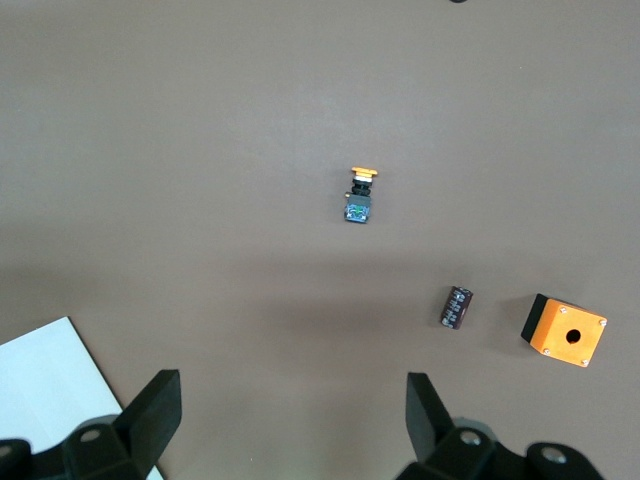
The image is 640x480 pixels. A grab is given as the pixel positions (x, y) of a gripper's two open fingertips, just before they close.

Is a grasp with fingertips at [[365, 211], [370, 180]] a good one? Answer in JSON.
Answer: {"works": false, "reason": "too_narrow"}

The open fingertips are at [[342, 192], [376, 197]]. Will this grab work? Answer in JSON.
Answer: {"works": true}

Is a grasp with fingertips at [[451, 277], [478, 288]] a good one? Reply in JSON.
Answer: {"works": false, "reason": "slips"}

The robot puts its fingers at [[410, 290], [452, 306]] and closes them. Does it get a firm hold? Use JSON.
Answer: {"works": false, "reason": "finger_hits_object"}

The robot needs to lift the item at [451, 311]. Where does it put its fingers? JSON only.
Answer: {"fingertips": [[442, 326], [465, 282]]}

